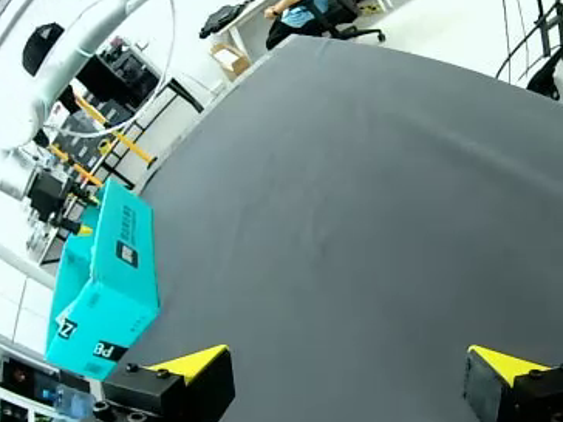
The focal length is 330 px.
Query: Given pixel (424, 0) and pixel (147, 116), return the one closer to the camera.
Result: Pixel (424, 0)
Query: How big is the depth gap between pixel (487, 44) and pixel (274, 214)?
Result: 1.00m
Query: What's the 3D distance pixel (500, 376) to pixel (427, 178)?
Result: 0.33m
